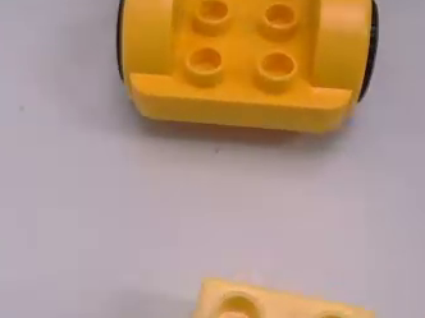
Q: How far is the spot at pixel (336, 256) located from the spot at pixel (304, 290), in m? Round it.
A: about 0.01 metres
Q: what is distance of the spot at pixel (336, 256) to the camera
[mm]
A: about 115 millimetres
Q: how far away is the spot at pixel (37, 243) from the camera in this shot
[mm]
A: about 117 millimetres
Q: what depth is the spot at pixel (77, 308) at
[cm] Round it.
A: about 11 centimetres
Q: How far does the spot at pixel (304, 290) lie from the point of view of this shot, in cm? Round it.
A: about 11 centimetres
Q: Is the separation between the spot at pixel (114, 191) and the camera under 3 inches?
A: no
